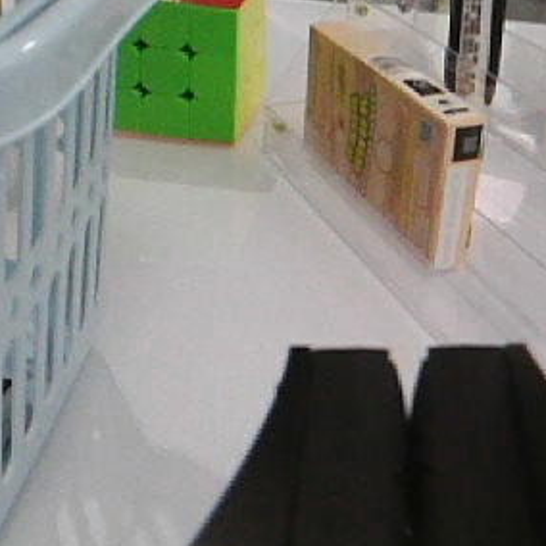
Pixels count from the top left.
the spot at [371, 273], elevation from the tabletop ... 0.00 m
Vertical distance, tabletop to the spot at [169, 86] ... 0.04 m
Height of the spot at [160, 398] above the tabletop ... 0.00 m
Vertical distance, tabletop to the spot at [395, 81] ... 0.09 m
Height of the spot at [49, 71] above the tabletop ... 0.18 m
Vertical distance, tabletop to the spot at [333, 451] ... 0.20 m
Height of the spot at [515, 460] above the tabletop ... 0.20 m
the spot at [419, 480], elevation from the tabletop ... 0.20 m
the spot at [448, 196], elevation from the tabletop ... 0.05 m
